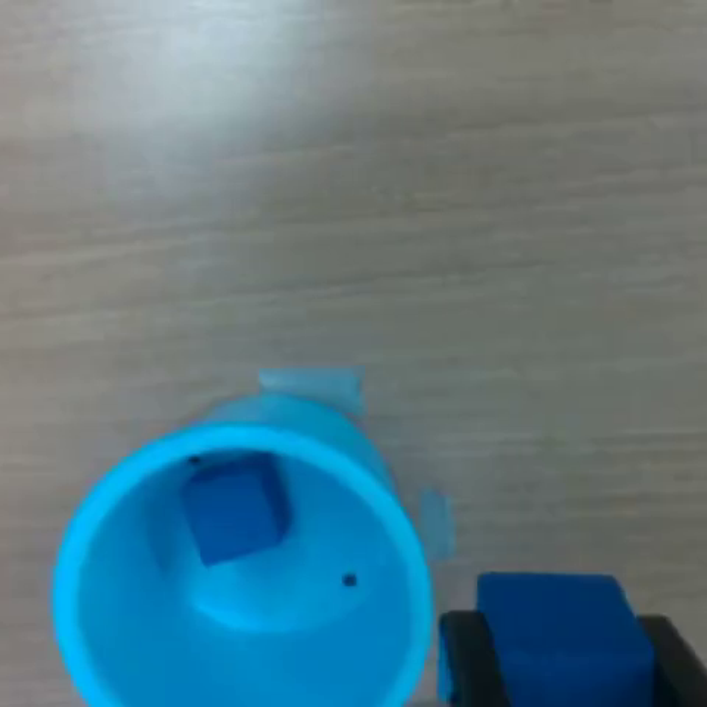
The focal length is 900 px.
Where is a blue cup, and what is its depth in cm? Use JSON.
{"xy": [315, 619], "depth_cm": 31.1}
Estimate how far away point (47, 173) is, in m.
0.290
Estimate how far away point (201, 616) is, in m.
0.309
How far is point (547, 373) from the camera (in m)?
0.301
